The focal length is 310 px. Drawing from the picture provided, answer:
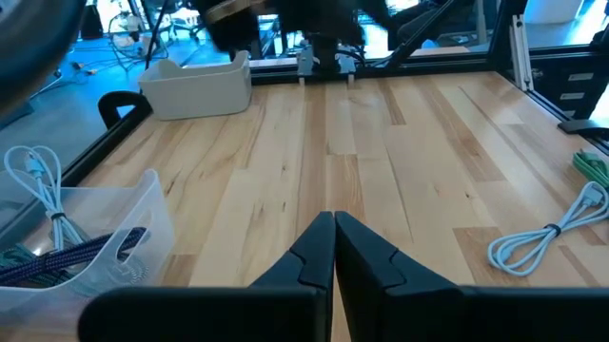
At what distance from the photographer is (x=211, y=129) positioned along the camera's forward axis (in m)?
0.551

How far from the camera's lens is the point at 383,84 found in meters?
0.647

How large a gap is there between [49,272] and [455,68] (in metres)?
0.743

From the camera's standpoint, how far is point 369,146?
46.3cm

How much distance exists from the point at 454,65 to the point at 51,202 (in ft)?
2.374

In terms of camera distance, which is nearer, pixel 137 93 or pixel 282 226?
pixel 282 226

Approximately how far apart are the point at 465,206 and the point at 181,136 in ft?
1.499

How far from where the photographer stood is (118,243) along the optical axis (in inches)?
9.99

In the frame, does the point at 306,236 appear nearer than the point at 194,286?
Yes

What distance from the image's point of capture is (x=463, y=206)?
1.147 ft

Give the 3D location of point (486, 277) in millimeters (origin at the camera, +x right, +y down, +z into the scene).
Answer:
(163, 94, 277)

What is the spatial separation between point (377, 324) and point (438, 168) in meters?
0.385

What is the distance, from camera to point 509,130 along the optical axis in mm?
466

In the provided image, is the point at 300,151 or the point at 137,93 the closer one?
the point at 300,151

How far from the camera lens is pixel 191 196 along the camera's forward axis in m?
0.408

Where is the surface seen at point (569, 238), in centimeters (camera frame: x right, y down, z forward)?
(26.0, 6.4, 30.2)

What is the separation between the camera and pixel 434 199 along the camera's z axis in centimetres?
36.2
